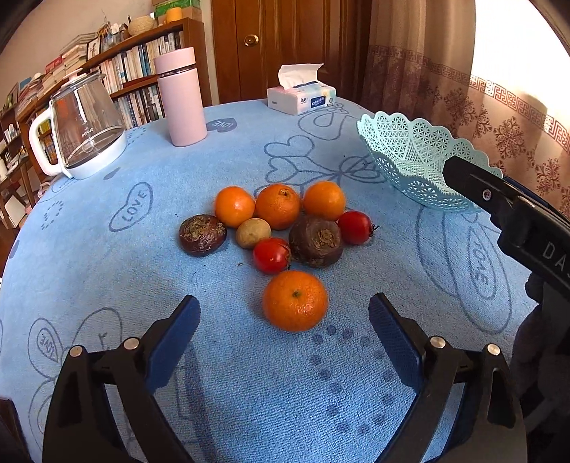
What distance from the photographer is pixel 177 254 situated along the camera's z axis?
17.8cm

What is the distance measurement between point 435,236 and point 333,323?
0.141 m

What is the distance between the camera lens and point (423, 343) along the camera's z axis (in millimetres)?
62

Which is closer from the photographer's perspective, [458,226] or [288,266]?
[288,266]

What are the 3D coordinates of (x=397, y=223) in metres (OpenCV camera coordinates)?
(0.111, -0.008, 0.203)

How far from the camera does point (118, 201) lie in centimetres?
22.7

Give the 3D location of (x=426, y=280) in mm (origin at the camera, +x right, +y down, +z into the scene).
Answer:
(118, 41, 158)

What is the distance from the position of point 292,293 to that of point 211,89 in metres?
1.292

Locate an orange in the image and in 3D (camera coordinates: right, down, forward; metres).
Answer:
(295, 299), at (0.006, 0.038, 0.121)

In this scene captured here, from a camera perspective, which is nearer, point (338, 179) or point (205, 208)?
point (205, 208)

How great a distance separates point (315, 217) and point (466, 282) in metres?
0.154

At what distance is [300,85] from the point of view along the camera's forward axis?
0.401 meters

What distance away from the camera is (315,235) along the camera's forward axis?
0.534 feet

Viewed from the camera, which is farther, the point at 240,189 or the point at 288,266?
the point at 240,189

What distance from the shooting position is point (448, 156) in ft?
0.885

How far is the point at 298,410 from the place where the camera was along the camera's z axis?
0.321 feet

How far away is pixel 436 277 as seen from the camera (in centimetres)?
15.9

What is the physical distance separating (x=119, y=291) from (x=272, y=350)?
13.7 centimetres
